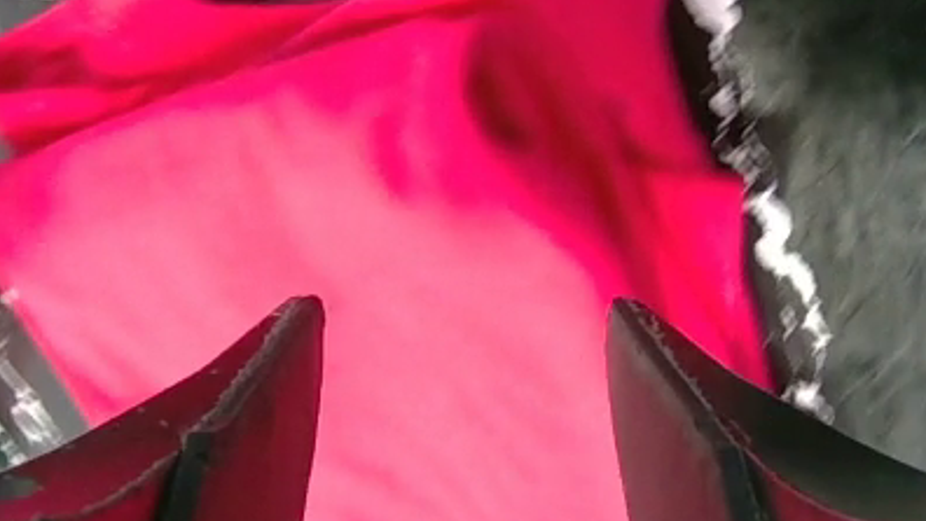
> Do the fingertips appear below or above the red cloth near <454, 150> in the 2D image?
below
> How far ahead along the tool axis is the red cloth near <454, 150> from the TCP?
0.031 m
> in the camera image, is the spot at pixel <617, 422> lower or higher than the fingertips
lower
